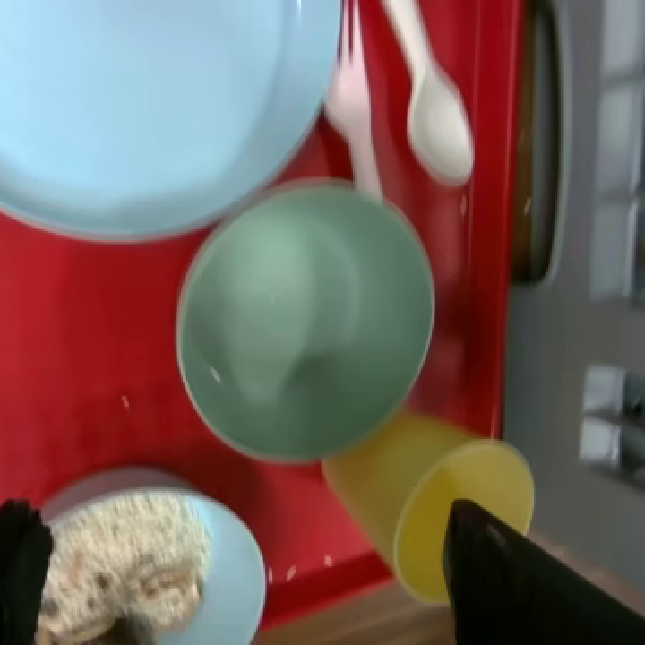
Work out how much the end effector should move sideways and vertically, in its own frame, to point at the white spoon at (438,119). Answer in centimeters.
Right 9.5 centimeters, up 3.8 centimeters
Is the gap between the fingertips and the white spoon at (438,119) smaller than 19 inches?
Yes
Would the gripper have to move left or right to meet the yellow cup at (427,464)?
Right
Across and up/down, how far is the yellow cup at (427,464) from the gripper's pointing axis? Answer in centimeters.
Right 7.5 centimeters, down 8.4 centimeters
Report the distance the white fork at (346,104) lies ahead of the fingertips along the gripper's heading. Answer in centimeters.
21.6 centimeters
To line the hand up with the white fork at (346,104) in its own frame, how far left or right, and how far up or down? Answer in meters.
Right 0.047 meters, up 0.045 meters
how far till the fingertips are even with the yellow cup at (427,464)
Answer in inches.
4.6 inches
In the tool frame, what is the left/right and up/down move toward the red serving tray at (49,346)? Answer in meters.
Left 0.085 meters, down 0.047 meters
